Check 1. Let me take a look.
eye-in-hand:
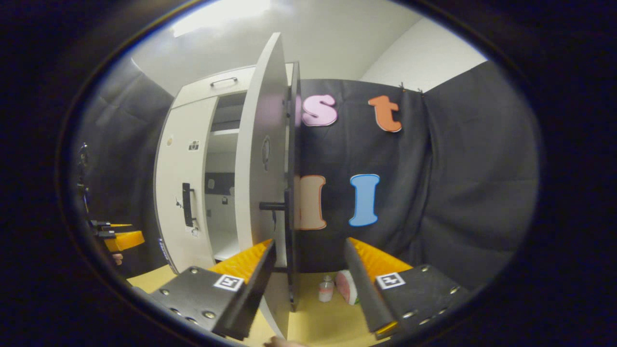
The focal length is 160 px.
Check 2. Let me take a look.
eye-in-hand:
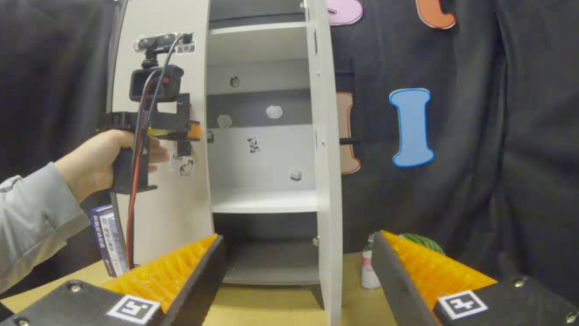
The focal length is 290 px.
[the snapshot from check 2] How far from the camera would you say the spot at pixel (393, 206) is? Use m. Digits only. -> 0.976
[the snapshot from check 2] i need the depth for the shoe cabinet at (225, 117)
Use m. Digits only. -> 0.851
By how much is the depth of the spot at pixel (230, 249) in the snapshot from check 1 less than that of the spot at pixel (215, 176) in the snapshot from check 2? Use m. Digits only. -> 0.369
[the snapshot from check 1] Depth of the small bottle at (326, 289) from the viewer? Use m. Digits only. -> 0.519
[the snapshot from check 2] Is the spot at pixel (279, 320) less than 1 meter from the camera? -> Yes
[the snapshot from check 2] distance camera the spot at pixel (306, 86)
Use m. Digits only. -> 0.864
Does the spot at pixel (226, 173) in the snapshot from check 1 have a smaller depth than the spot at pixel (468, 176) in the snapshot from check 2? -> Yes
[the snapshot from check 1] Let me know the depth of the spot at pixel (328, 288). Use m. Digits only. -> 0.522
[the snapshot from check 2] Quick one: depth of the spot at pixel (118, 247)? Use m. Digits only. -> 0.717
